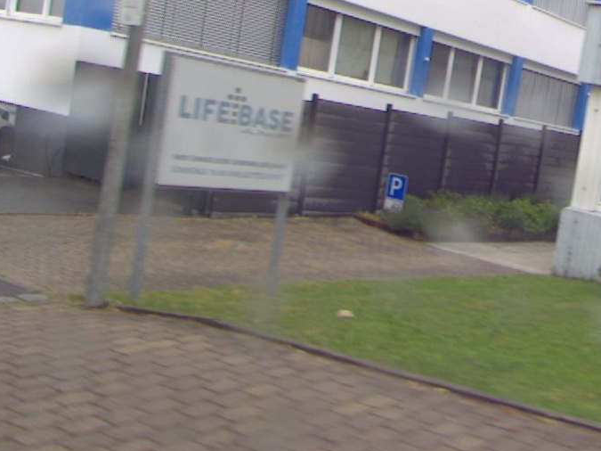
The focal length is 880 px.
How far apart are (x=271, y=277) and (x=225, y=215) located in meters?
5.51

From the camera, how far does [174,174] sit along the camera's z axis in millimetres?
7470

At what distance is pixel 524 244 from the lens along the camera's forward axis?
16.7 m

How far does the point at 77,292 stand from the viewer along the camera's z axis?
8.03 m

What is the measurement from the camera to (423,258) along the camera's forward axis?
12956 millimetres

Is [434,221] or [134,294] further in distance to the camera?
[434,221]

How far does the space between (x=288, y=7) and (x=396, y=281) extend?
33.0ft

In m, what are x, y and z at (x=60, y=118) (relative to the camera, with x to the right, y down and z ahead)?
(-3.97, -1.79, 16.33)

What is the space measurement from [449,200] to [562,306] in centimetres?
722

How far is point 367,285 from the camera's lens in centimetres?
981

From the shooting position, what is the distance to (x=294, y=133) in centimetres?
823

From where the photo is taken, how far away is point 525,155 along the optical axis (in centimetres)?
1894

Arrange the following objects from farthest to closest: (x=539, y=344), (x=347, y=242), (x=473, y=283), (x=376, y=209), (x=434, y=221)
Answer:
(x=376, y=209) → (x=434, y=221) → (x=347, y=242) → (x=473, y=283) → (x=539, y=344)

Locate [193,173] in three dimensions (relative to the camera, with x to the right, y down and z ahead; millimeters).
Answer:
(-833, -414, 7591)

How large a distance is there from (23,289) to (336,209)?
26.5 feet

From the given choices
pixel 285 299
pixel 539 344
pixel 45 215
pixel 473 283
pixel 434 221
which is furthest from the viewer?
pixel 434 221

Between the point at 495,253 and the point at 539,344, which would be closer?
the point at 539,344

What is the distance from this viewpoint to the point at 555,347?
24.5ft

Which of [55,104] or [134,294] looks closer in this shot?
[134,294]

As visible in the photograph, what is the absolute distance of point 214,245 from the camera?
37.1ft

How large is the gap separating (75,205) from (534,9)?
1625cm

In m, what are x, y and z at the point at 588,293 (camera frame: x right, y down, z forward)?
(3.84, 0.90, 11.37)

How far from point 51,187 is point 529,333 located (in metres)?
9.22
